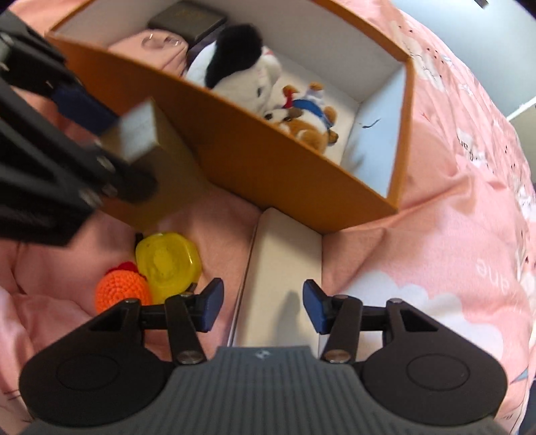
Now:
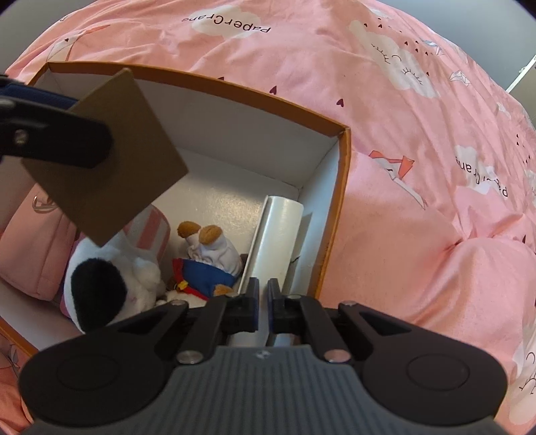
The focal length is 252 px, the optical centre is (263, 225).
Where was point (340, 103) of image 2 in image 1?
hidden
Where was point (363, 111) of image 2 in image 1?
hidden
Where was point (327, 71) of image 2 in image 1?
hidden
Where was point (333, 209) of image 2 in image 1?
[410, 89]
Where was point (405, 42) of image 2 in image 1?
[428, 49]
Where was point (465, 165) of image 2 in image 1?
[463, 143]
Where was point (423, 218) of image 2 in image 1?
[442, 142]
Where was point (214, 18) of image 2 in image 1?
out of view
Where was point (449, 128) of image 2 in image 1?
[453, 116]
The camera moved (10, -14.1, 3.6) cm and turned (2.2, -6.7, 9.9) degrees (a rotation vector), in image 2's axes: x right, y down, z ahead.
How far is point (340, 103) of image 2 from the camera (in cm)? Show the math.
Same point in image 1: hidden, so can't triangulate
Depth by eye ≈ 28.1 cm
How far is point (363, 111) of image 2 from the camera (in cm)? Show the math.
Same point in image 1: hidden, so can't triangulate
Depth by eye ≈ 29.7 cm
